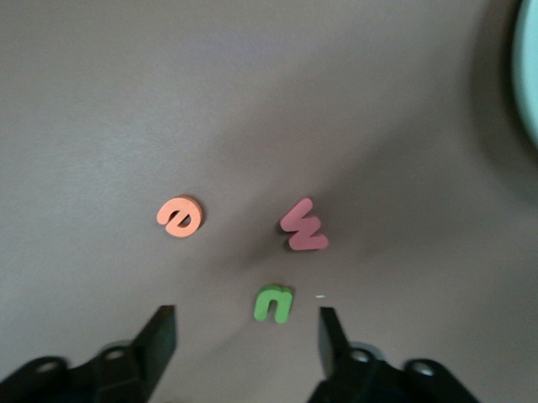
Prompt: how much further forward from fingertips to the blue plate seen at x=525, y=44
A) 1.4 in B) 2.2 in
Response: A)

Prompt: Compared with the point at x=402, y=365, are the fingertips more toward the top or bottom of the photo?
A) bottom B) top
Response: B)

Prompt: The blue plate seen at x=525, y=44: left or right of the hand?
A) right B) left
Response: A)

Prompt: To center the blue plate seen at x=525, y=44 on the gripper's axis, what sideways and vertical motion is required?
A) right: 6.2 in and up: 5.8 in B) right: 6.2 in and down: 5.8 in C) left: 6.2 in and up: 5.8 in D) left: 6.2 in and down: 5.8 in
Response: A)

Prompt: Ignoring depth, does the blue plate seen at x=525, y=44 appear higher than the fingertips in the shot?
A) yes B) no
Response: A)

